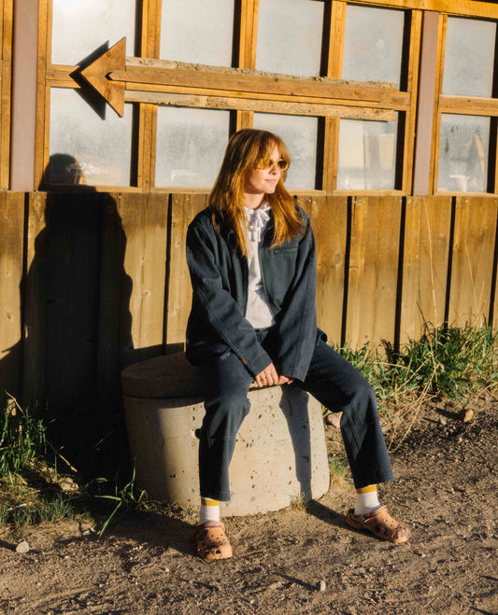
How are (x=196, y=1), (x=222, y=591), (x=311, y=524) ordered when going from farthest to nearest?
(x=196, y=1), (x=311, y=524), (x=222, y=591)

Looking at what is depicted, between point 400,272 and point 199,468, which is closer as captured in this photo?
point 199,468

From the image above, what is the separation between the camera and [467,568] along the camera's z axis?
136 inches

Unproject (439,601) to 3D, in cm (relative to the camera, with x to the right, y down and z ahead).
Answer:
(71, 109, 317)

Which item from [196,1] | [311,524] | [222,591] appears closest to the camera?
[222,591]

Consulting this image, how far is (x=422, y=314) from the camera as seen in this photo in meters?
5.78

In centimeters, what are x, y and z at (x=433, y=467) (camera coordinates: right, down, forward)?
(99, 86, 460)

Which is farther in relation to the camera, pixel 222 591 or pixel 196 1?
pixel 196 1

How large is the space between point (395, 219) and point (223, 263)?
1978mm

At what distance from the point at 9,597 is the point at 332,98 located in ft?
12.2

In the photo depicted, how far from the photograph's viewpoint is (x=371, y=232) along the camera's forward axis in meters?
5.46

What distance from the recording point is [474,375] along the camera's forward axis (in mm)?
5703

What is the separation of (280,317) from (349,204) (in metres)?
1.55

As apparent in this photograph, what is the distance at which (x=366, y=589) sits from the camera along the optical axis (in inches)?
128

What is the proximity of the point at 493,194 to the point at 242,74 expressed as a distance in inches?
90.0

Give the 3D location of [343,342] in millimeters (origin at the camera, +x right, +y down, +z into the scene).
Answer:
(604, 221, 5477)

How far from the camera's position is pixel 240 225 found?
12.9 ft

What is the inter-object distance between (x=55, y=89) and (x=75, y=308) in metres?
1.27

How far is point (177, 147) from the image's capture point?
5203 millimetres

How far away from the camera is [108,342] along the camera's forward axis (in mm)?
4629

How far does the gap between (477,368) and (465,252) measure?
815mm

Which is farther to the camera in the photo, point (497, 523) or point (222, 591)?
point (497, 523)

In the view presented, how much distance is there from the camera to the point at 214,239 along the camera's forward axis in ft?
12.7
